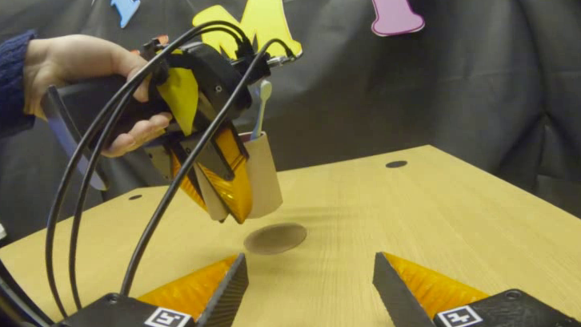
Q: How far back from the lens is pixel (370, 90)? Use mm.
A: 653 millimetres, roughly.
Q: Work out how far pixel (394, 307) is from pixel (326, 187). Use mm.
A: They're about 442 millimetres apart.
Q: How far does the camera sit from pixel (394, 307)? Use mm.
A: Roughly 106 millimetres.
Q: Which one is deeper in the image, pixel (448, 31) or pixel (152, 168)?
A: That would be pixel (152, 168).
Q: Straight-line distance, pixel (370, 90) to pixel (506, 71)? Use mm.
A: Looks like 424 millimetres.
Q: What is the true 3D distance from pixel (454, 163) to pixel (152, 168)? Use mm.
A: Just about 1041 millimetres.
Q: What depth does the camera see pixel (454, 163) at? Use mm.
A: Its depth is about 467 millimetres.
